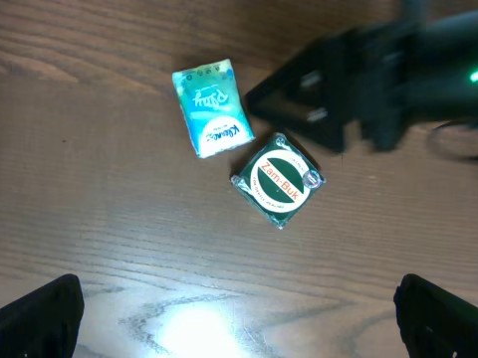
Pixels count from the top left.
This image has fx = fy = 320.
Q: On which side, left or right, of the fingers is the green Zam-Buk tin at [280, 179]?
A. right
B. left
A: A. right
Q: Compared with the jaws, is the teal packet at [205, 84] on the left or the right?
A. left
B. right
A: A. left
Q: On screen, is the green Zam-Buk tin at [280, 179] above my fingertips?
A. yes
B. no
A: A. yes
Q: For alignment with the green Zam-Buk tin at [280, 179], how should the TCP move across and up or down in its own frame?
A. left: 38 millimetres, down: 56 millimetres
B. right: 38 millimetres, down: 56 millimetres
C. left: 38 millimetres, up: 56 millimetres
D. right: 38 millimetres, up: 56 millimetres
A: B. right: 38 millimetres, down: 56 millimetres
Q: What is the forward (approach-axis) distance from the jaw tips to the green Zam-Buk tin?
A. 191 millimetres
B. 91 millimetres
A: A. 191 millimetres
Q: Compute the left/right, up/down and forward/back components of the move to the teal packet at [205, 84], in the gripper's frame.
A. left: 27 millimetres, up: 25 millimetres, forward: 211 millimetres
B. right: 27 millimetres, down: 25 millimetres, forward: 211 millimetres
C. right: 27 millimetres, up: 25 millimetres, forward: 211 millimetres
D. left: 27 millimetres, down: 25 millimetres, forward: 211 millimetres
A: A. left: 27 millimetres, up: 25 millimetres, forward: 211 millimetres
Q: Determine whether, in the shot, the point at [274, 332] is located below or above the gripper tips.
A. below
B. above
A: A. below
